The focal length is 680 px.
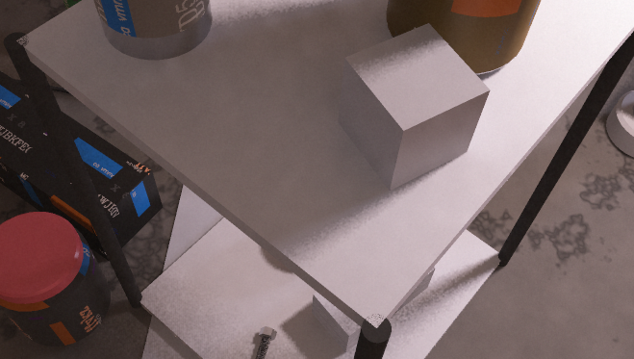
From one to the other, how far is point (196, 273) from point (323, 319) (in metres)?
0.12

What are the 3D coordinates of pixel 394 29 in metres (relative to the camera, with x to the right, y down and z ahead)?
(0.039, -0.076, 0.344)

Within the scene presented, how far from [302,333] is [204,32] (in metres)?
0.33

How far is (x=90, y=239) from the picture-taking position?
618 mm

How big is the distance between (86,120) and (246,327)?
0.29 meters

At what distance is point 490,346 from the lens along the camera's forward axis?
605 millimetres

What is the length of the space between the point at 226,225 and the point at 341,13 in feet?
1.08

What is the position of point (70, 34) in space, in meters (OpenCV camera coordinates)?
(-0.123, -0.073, 0.348)

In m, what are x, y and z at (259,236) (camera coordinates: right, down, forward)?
(-0.024, 0.024, 0.290)

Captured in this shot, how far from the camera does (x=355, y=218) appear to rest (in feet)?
0.97

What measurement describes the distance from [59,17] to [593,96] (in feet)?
1.07

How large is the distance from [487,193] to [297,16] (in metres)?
0.14

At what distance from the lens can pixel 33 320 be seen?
1.766ft

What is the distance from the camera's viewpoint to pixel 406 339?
59.3 cm

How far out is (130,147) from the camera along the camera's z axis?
0.71 meters

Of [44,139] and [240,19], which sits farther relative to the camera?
[44,139]

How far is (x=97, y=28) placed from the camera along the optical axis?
0.35 m

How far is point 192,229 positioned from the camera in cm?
65.8

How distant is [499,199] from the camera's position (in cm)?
69.1
